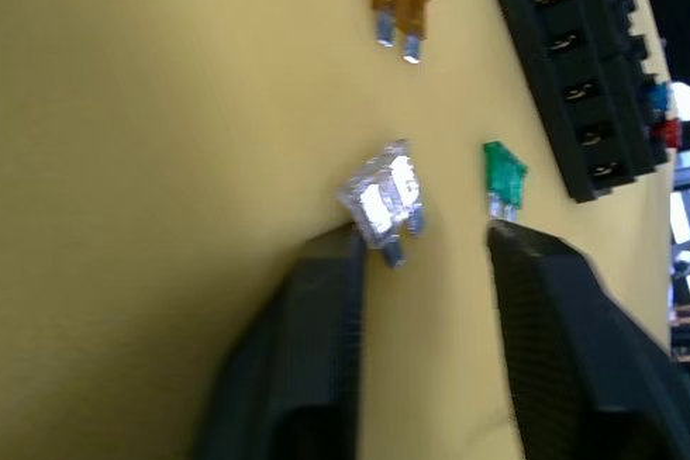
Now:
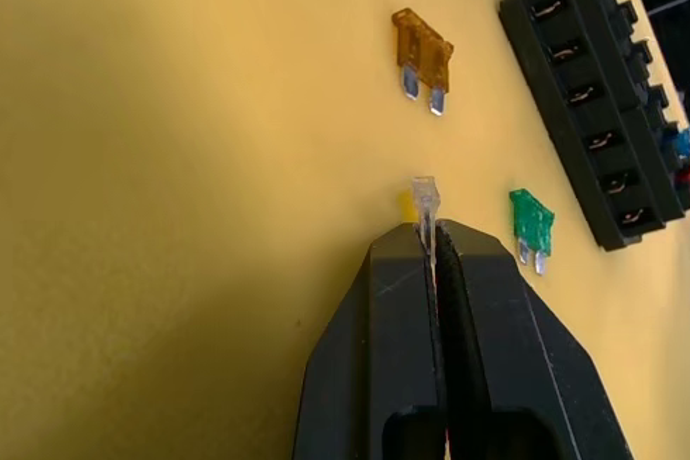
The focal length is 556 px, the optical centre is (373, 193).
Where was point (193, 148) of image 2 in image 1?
[145, 101]
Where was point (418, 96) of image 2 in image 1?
[394, 43]
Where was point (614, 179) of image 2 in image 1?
[589, 131]
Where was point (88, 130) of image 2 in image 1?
[23, 81]
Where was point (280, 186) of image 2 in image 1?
[242, 141]
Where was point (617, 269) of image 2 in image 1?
[586, 220]
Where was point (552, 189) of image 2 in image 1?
[527, 139]
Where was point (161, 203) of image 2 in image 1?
[109, 162]
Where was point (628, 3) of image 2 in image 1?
out of view
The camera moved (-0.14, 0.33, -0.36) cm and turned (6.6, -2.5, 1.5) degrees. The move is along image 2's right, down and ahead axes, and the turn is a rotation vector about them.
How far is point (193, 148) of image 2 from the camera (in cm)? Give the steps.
Same point in image 1: (145, 101)
Lens distortion: small
Corrected for the turn = (145, 101) rotated by (-6.6, 2.5, -1.5) degrees = (174, 172)
Disparity in y = 172 - 148 = 24 px
Pixels from centre = 172 - 193 = -21 px
Depth = (focal length × move down - pixels from centre × move ahead) / disparity = (556 × 0.33 - (-21) × (-0.36)) / 24 = (183.48 - 7.56) / 24 = 175.92 / 24 = 7.3 cm
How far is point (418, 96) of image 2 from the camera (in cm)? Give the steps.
Same point in image 1: (394, 43)
Lens distortion: small
Corrected for the turn = (394, 43) rotated by (-6.6, 2.5, -1.5) degrees = (415, 109)
Disparity in y = 109 - 96 = 13 px
Pixels from centre = 109 - 193 = -84 px
Depth = (focal length × move down - pixels from centre × move ahead) / disparity = (556 × 0.33 - (-84) × (-0.36)) / 13 = (183.48 - 30.24) / 13 = 153.24 / 13 = 11.8 cm
